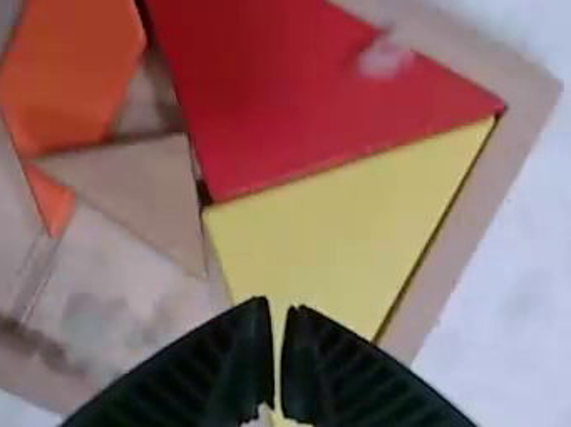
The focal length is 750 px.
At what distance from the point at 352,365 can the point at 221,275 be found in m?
0.067

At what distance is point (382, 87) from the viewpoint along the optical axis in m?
0.159

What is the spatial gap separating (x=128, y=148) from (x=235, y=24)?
0.113 ft

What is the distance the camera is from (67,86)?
0.157 m

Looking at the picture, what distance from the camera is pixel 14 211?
6.63 inches

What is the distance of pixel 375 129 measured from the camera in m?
0.161

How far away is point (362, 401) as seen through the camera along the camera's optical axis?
0.101m

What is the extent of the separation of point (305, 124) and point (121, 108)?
3.9 cm

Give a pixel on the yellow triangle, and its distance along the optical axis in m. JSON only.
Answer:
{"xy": [340, 231], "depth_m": 0.167}

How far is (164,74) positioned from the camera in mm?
158

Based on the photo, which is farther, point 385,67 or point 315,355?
point 385,67

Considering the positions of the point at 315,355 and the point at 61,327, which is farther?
the point at 61,327

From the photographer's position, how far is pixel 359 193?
6.48 inches

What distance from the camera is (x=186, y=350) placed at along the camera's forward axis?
11.1 cm

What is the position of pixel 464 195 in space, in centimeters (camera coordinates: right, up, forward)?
(4.0, 0.4, 16.6)

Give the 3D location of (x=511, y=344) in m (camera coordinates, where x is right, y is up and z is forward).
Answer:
(0.055, -0.032, 0.183)

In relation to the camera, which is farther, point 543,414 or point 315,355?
point 543,414

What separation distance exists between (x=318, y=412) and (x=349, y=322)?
0.224 feet

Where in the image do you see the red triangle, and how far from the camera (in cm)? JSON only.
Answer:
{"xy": [275, 81], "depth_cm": 15.8}
